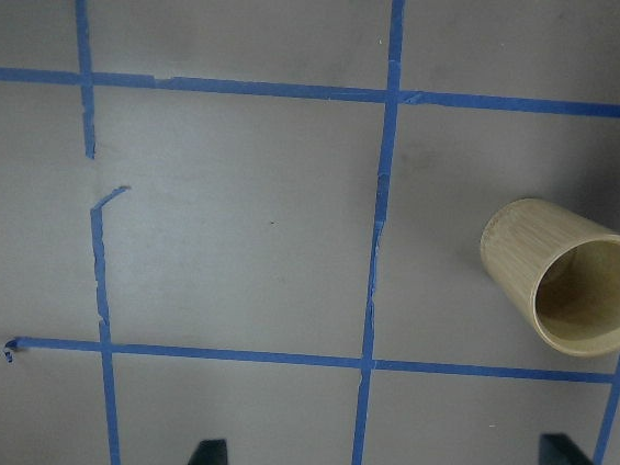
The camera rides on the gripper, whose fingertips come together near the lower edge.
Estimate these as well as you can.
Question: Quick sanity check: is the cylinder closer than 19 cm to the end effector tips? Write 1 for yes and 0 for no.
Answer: 0

